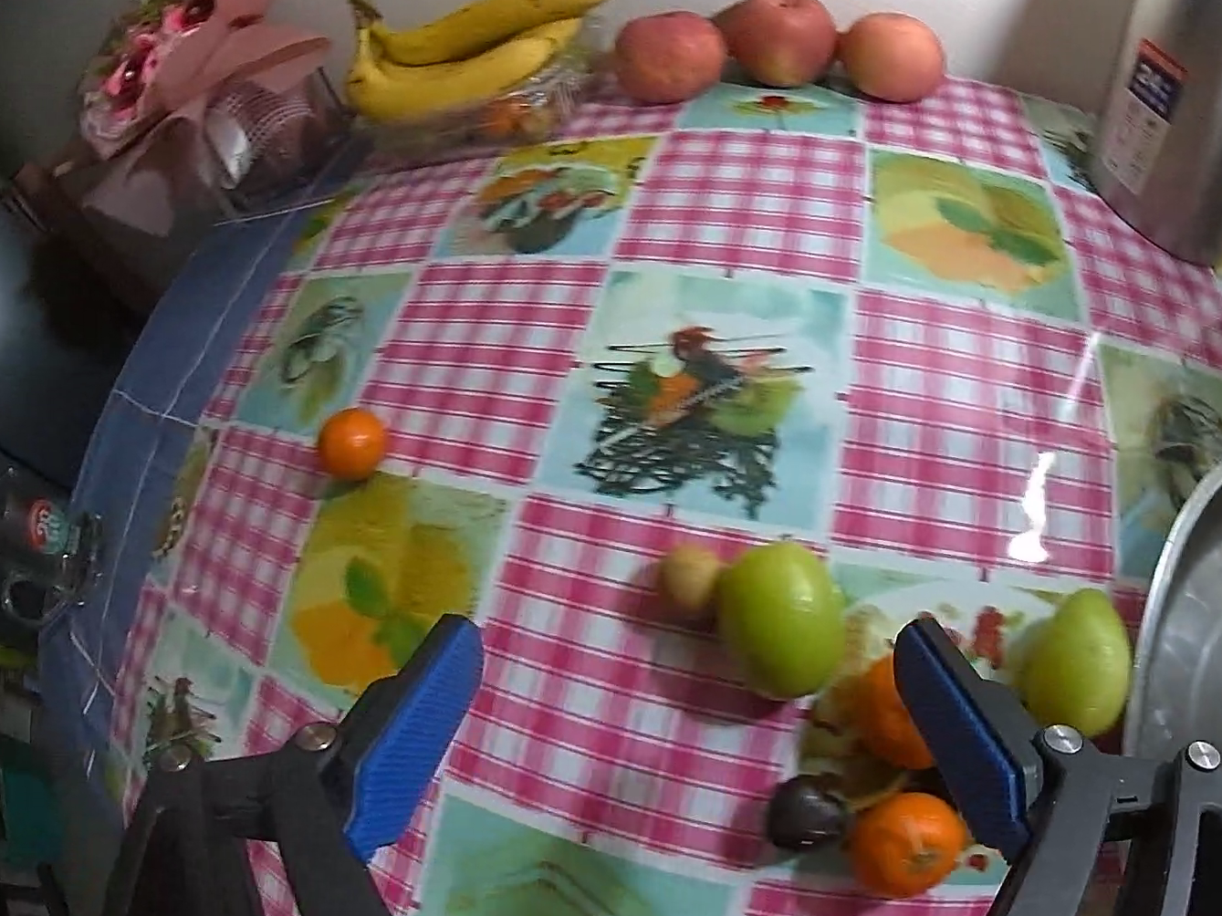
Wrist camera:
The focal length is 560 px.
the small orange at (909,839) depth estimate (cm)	13
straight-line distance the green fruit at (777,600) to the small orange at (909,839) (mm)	87
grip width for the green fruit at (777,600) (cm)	4
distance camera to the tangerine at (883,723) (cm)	15
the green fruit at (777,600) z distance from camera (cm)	16
